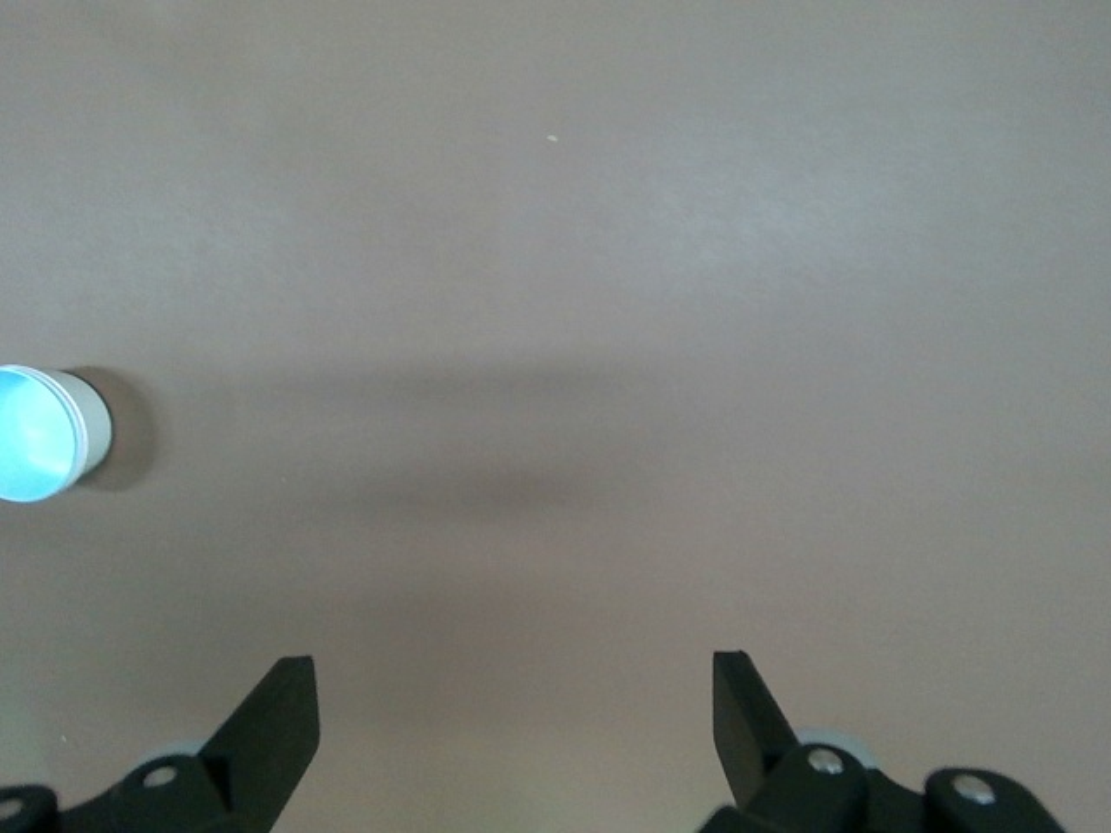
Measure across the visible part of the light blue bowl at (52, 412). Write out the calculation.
True span ≈ 10.7 cm
Edges: (55, 372), (55, 493)
Span in pixels = 493 − 372 = 121 px
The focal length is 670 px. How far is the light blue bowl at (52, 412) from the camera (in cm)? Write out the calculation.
Depth = focal length × true span / span in pixels = 670 × 10.7 / 121 = 59.2 cm
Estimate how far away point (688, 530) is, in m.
0.581
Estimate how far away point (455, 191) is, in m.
0.550
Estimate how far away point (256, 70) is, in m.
0.551
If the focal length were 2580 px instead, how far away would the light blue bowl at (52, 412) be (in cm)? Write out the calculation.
Depth = focal length × true span / span in pixels = 2580 × 10.7 / 121 = 228.1 cm
